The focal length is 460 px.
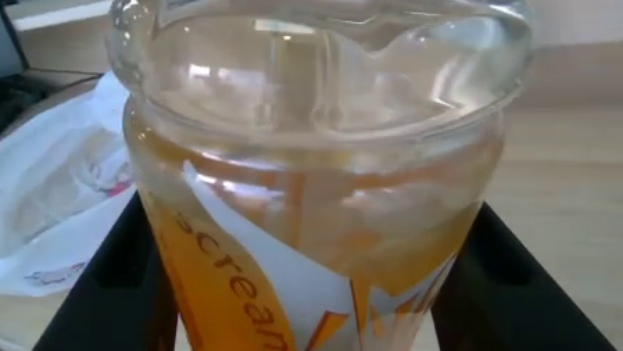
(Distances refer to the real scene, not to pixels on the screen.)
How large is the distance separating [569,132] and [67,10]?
0.671m

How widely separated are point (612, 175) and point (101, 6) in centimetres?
63.0

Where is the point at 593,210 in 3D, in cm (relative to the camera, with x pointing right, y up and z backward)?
(19.0, -2.3, -32.7)

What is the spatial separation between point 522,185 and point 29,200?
52.7cm

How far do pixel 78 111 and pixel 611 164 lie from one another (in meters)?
0.529

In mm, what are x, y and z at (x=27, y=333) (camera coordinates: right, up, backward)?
(-260, -145, -393)

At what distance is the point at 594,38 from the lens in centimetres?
46.5

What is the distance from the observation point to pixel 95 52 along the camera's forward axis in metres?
0.771

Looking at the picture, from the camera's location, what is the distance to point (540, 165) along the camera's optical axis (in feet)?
1.217

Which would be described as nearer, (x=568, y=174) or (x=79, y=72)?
(x=568, y=174)

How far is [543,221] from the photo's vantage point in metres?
0.331

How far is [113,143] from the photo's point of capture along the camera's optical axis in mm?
546

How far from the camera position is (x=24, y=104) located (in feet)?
2.691

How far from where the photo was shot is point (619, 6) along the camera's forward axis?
44.0 cm

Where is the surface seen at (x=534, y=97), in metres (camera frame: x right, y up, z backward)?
(0.203, 0.071, -0.433)

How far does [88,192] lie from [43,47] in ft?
1.475

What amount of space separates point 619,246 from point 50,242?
0.412 metres

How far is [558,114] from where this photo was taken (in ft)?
1.342

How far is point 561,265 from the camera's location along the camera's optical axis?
0.302 meters
